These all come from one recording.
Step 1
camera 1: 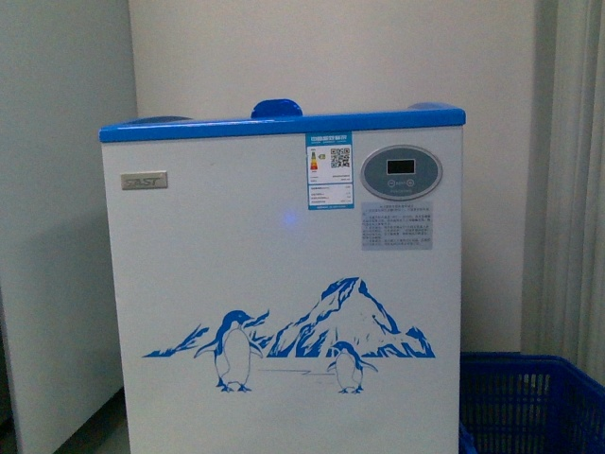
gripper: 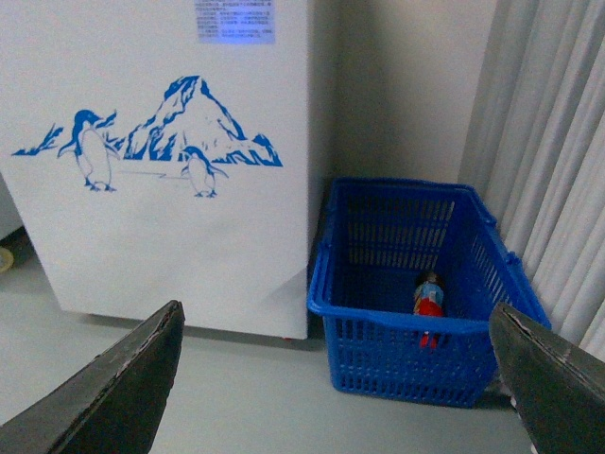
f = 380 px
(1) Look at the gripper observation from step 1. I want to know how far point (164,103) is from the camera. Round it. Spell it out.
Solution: Fifty-two centimetres
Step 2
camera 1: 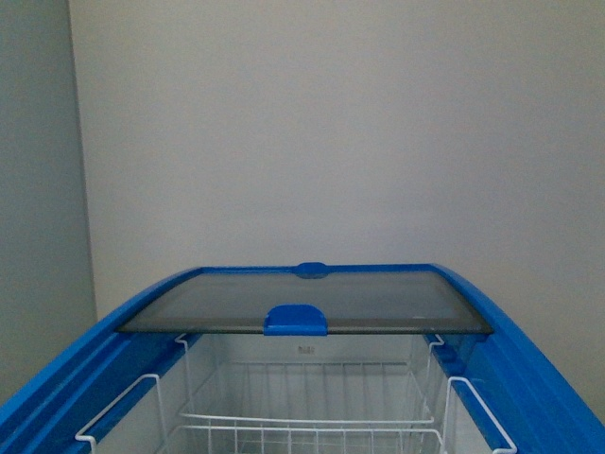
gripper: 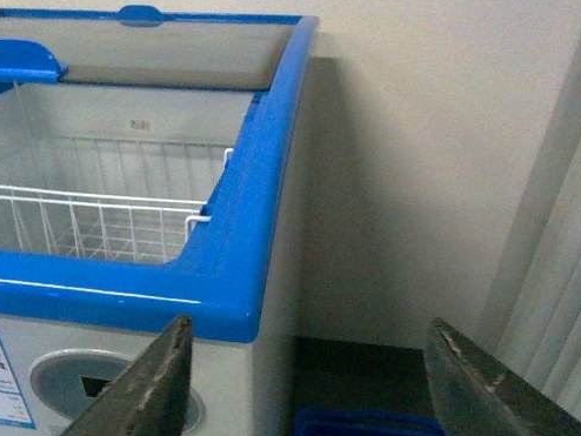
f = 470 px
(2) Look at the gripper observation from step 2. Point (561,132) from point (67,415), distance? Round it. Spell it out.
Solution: Seventy-four centimetres
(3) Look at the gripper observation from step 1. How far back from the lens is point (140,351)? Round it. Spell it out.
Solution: Eight centimetres
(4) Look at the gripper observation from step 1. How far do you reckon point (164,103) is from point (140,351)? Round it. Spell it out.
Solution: Fifty-two centimetres
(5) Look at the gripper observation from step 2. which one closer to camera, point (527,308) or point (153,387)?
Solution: Point (153,387)
